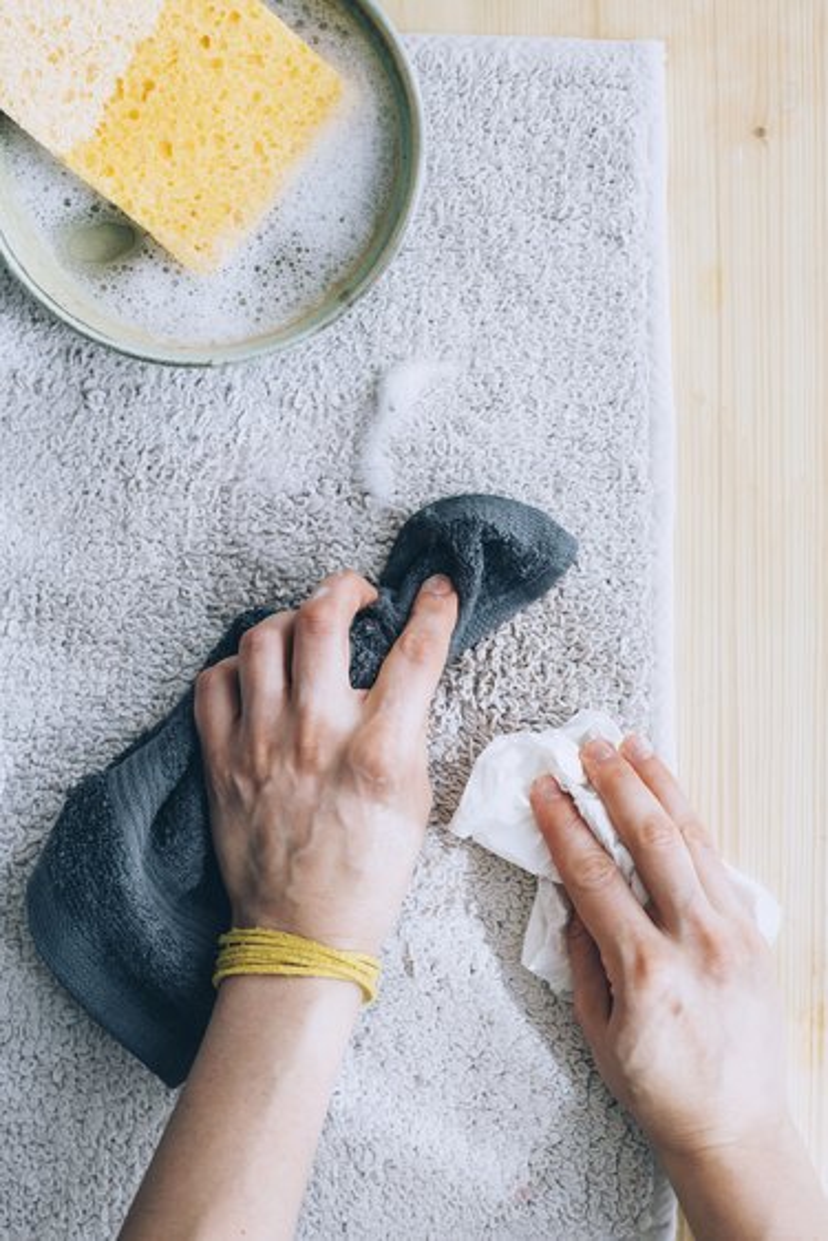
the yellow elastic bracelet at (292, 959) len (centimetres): 6.5
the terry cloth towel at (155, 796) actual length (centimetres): 26.8
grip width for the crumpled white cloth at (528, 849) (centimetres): 10.4
